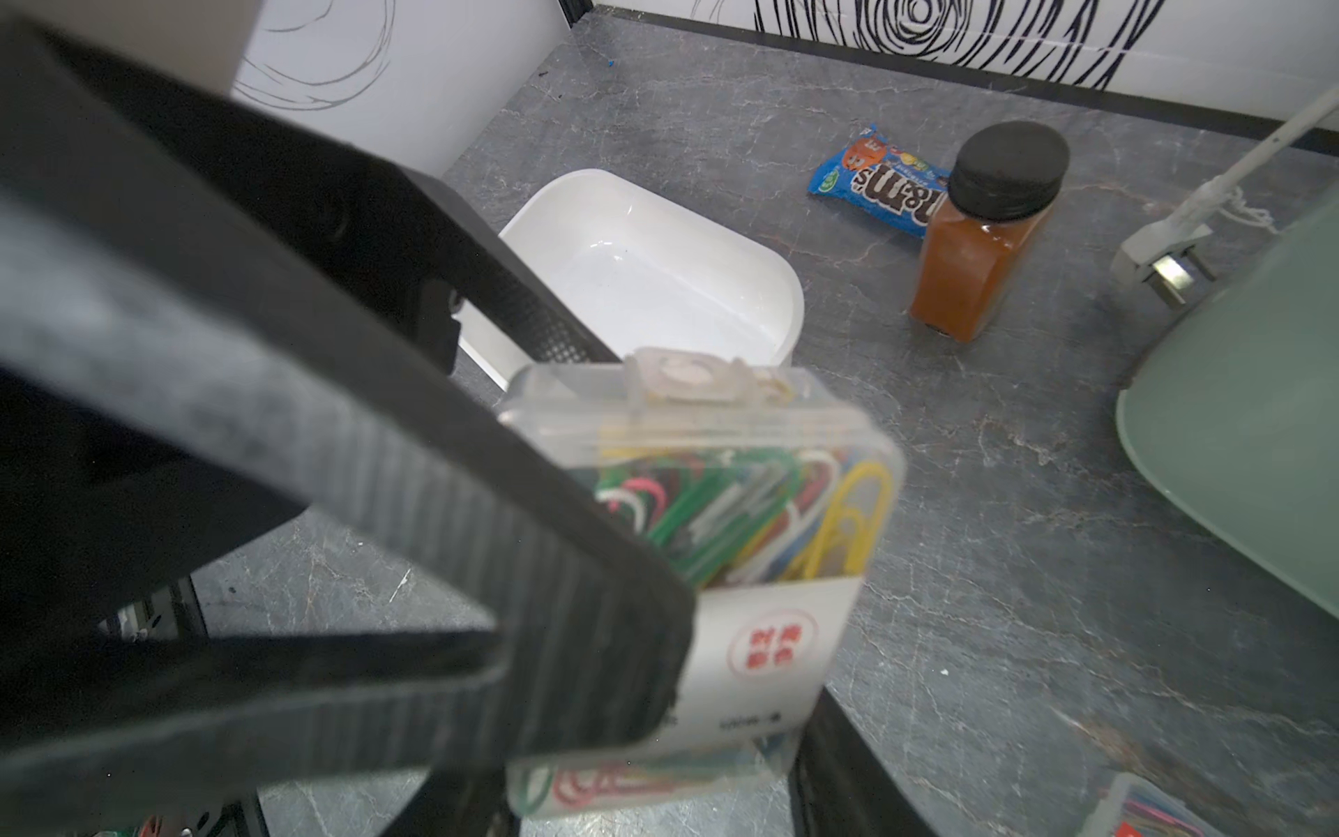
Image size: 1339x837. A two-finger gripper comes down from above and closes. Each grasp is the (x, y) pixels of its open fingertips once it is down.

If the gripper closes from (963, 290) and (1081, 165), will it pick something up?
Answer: Yes

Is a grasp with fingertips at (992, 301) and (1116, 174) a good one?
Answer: No

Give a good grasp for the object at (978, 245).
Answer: [[921, 201], [1064, 239]]

